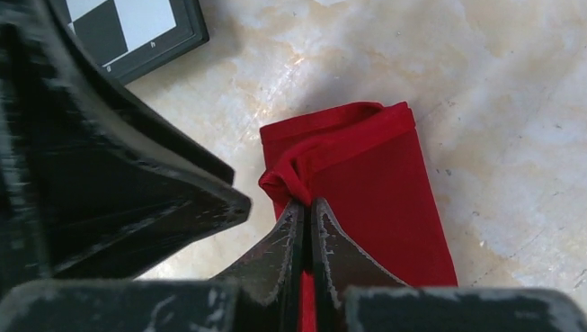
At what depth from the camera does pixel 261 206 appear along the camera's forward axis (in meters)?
0.220

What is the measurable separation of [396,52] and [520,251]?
4.24 inches

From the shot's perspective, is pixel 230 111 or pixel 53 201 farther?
pixel 230 111

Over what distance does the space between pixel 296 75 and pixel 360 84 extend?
0.036 metres

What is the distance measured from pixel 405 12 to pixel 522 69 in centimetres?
6.0

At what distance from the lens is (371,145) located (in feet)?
0.568

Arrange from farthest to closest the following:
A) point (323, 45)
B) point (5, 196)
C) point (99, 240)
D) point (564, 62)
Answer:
1. point (323, 45)
2. point (564, 62)
3. point (99, 240)
4. point (5, 196)

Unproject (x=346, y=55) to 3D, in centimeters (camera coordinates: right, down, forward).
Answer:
(2.7, -5.6, 19.5)

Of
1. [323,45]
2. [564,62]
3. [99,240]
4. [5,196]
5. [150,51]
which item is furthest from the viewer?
[150,51]

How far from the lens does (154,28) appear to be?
0.219 m

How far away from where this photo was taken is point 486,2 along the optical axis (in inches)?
6.55

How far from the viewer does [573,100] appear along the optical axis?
15.5 cm

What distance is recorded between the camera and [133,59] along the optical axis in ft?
0.742

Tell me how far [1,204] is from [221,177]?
0.303 feet

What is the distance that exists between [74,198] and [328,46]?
0.452 feet

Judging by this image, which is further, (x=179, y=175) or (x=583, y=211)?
(x=583, y=211)

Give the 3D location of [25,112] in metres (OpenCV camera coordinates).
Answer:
(-0.057, -0.011, 0.085)

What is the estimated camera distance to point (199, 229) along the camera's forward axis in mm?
152

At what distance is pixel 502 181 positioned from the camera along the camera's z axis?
16.8 cm

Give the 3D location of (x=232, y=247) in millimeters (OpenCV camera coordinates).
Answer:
(-35, 47, 230)

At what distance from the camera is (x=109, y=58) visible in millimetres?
234

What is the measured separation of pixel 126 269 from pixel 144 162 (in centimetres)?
4.7
